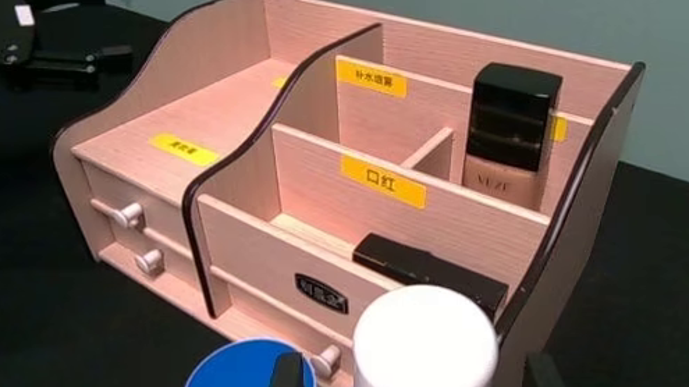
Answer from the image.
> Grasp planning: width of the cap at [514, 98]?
Probably around 36 mm.
